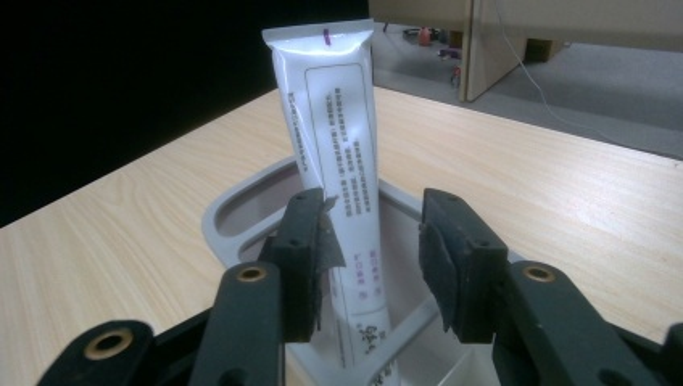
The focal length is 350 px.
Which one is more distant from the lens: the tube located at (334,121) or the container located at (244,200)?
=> the container
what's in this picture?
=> a white tube stands upright in a grey plastic holder on a light wood table, with a black gripper open in front of it.
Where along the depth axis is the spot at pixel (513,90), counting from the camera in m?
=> approx. 1.655 m
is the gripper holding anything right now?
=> no, its jaws are open and it doesn't seem to be holding anything.
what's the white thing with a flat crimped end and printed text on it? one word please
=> tube
